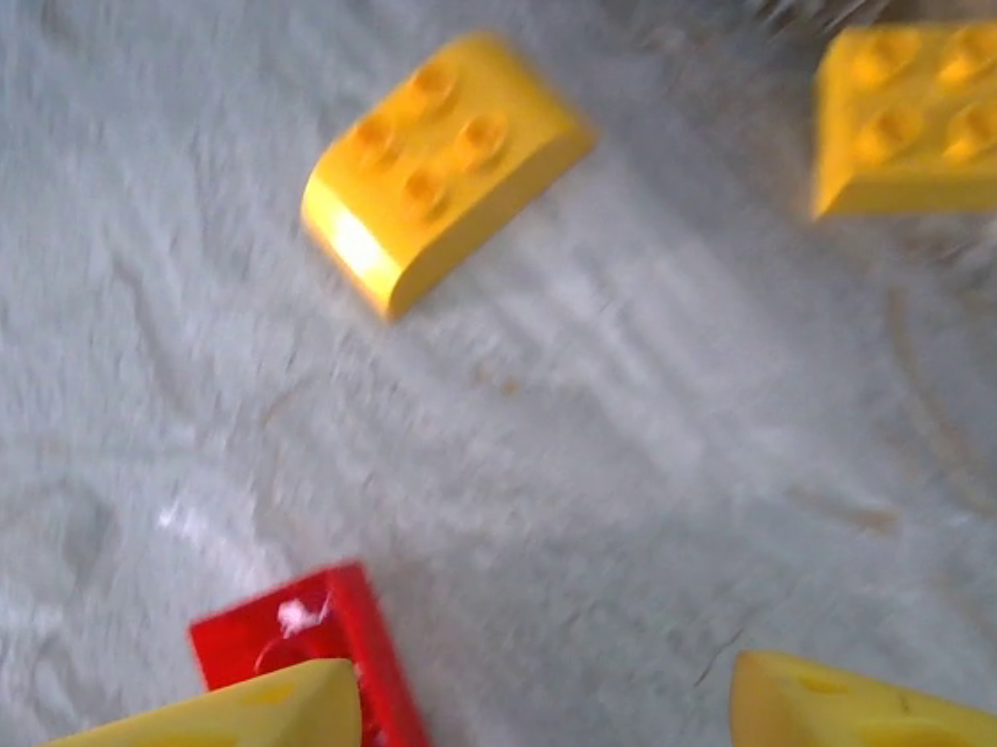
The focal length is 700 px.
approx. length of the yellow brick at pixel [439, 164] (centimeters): 6
